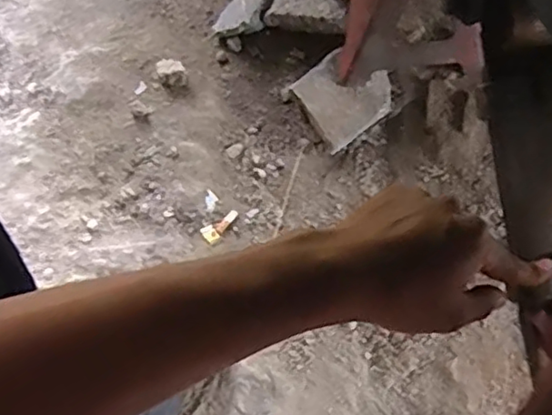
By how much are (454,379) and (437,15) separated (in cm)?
45.0

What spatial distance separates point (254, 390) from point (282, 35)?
0.427 m

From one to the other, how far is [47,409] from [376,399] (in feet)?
1.407

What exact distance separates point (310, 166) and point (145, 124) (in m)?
0.209

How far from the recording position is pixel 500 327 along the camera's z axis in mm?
668

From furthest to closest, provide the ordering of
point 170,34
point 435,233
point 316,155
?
1. point 170,34
2. point 316,155
3. point 435,233

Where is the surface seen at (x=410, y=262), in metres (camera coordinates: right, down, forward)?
(0.076, 0.031, 0.348)

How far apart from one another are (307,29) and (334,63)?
6.7 cm

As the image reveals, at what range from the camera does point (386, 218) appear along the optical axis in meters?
0.372

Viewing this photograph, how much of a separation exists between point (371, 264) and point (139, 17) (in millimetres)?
623

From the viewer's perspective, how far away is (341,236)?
1.183 feet

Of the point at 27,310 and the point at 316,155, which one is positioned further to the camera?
the point at 316,155

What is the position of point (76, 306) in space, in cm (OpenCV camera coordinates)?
(-9.4, 4.7, 31.8)

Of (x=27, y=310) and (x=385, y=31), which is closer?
(x=27, y=310)

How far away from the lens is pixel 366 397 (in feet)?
2.201

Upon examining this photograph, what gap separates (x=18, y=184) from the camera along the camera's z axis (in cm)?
77.3

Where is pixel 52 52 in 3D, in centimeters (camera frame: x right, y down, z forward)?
(-28.1, -19.8, 84.0)

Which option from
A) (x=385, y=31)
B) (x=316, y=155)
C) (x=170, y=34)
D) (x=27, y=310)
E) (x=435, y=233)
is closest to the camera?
(x=27, y=310)

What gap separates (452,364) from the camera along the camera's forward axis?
65.9 cm

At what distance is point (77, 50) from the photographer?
83.8 centimetres

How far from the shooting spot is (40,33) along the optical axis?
845mm

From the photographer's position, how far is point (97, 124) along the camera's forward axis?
79.6cm
